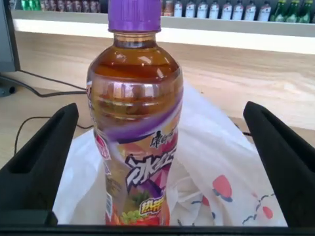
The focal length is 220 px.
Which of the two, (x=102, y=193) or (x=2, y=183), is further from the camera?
(x=102, y=193)

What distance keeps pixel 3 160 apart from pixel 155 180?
268 millimetres

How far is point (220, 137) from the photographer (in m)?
0.185

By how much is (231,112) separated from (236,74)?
0.072 metres

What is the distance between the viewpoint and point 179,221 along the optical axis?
0.218 meters

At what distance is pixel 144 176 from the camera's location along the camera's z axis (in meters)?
0.141

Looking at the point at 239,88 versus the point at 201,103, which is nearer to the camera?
the point at 201,103

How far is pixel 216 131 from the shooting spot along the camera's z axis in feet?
0.596

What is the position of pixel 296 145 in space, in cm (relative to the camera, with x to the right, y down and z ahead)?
(5.8, 1.2, 9.2)

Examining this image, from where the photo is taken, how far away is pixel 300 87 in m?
0.334

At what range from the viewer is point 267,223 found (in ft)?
0.621

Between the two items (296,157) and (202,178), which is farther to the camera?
(202,178)

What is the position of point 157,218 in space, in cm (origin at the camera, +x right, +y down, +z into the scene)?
(0.0, 8.3, 17.6)

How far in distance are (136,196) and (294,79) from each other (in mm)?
306

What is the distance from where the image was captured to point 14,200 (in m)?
0.063

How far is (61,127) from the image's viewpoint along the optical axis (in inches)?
3.81

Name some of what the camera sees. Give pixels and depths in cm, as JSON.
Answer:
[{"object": "bottle", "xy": [134, 131], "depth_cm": 11.7}]

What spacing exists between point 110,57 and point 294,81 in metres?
0.323
